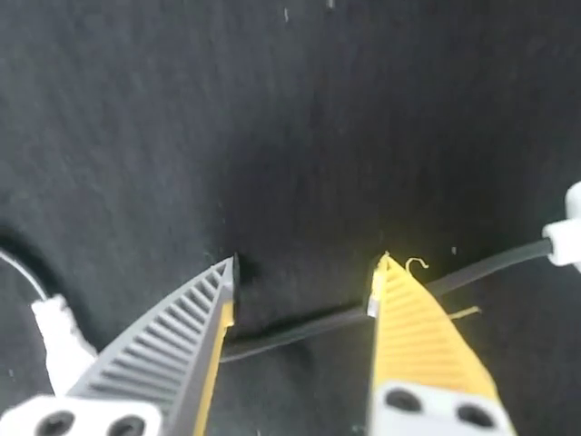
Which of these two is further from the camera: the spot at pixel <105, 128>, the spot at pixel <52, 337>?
spot at pixel <52, 337>
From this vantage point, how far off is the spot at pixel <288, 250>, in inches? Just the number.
4.7
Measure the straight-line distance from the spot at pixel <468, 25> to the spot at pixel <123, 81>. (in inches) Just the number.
3.2
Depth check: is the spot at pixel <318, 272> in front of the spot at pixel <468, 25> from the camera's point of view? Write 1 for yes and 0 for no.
0
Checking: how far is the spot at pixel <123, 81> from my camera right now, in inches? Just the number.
4.0
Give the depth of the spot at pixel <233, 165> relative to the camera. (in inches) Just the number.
4.3
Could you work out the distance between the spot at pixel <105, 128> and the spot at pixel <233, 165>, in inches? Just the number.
1.3
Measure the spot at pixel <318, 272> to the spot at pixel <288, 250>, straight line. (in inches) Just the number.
0.5
